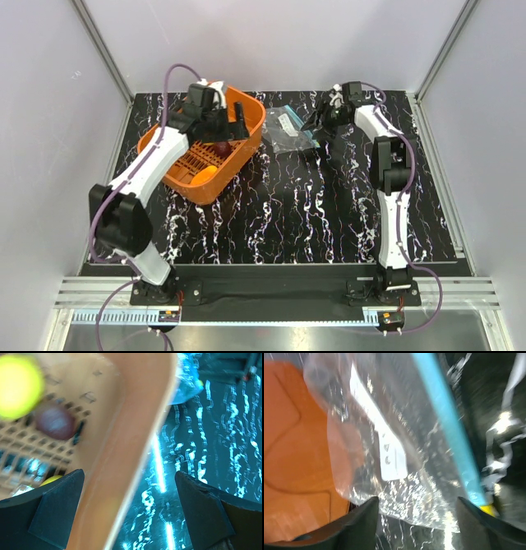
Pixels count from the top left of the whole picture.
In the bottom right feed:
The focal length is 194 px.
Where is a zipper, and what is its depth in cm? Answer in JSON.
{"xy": [449, 427], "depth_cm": 15.2}
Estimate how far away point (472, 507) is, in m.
0.115
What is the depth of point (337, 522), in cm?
9.5
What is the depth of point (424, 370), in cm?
15.1
